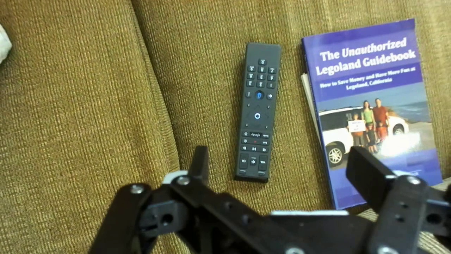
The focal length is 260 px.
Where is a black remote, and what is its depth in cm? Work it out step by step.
Position in the image: (262, 71)
Edges: (251, 181), (264, 43)
Size in pixels = sqrt((264 - 251)**2 + (181 - 43)**2) = 139 px
True size ~ 17.9 cm
Distance from the camera = focal length * true size / size in pixels = 260 * 17.9 / 139 = 33.5 cm
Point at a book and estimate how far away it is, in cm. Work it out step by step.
Position in the image: (362, 78)
Edges: (315, 124), (427, 104)
Size in pixels = sqrt((427 - 315)**2 + (124 - 104)**2) = 114 px
True size ~ 16.0 cm
Distance from the camera = focal length * true size / size in pixels = 260 * 16.0 / 114 = 36.5 cm
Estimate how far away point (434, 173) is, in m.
0.354
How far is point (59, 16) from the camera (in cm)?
32.0
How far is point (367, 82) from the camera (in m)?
0.351
